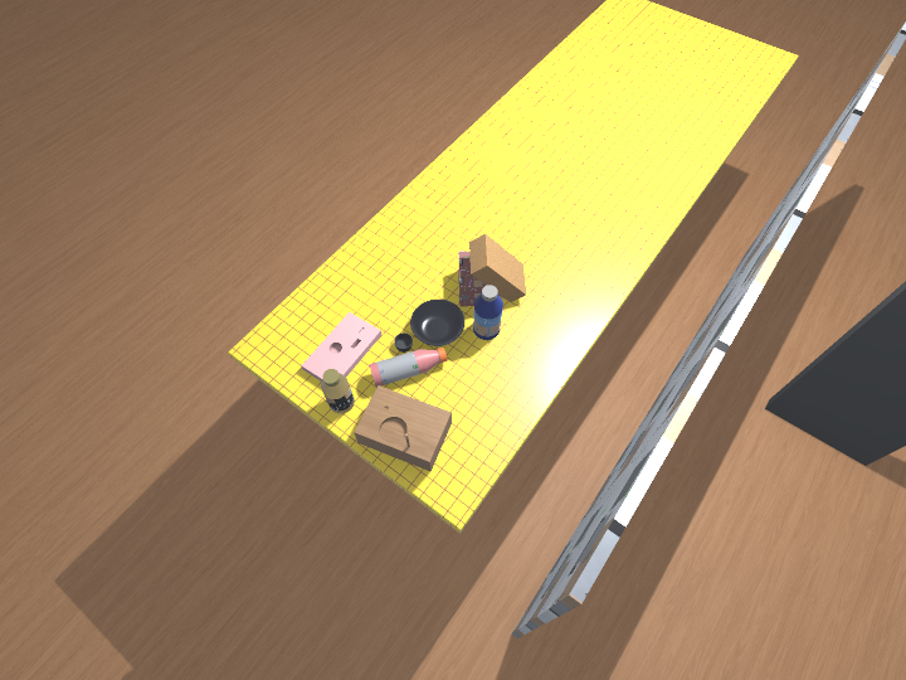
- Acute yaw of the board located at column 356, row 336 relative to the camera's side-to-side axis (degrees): 57 degrees
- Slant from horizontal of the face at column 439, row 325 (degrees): 0 degrees
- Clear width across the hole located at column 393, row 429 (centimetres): 5 centimeters
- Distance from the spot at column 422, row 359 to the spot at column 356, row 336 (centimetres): 16 centimeters
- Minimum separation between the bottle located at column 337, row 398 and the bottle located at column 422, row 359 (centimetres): 5 centimeters
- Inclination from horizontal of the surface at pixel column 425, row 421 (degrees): 0 degrees
